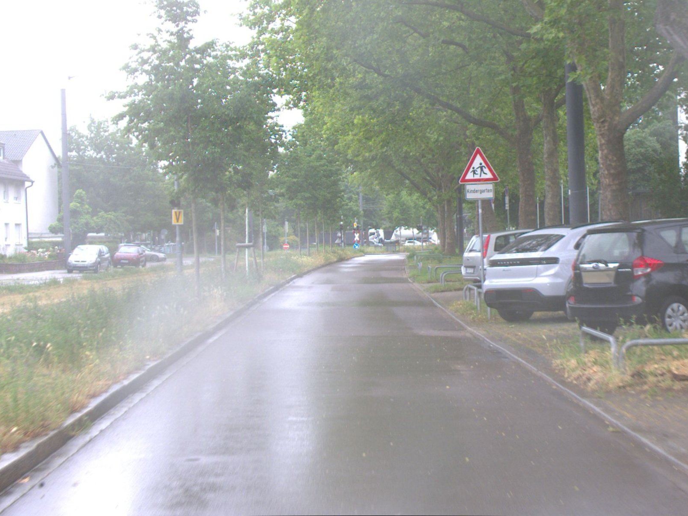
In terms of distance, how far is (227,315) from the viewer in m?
26.6

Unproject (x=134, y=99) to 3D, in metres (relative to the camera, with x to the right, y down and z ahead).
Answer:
(-4.48, -3.36, 31.57)

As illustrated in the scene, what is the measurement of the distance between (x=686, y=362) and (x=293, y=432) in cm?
524

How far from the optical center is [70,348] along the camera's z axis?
15.7 meters

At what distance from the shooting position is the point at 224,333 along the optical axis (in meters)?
23.4

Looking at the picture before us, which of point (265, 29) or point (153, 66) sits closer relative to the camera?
point (153, 66)

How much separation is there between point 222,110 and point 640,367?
18744 millimetres

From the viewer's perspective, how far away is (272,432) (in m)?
11.6

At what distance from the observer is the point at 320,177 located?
74.6 meters

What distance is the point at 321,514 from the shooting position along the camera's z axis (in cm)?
832

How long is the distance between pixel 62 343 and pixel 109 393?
2496mm

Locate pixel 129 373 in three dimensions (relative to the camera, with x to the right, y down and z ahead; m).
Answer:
(-2.20, 1.17, 15.13)

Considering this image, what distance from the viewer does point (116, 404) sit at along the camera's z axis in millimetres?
13155

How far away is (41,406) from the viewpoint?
10930 mm

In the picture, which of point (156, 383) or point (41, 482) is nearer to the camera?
point (41, 482)

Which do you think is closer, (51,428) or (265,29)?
(51,428)

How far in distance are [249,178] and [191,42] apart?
6.95m

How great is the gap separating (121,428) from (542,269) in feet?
43.9

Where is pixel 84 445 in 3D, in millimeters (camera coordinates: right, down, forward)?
(-1956, 1405, 11136)

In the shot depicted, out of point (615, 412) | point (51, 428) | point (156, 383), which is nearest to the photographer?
point (51, 428)

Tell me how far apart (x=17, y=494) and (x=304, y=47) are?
116 ft

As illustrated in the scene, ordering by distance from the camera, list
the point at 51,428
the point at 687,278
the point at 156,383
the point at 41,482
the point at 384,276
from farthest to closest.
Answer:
the point at 384,276, the point at 687,278, the point at 156,383, the point at 51,428, the point at 41,482

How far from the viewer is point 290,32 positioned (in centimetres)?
4666
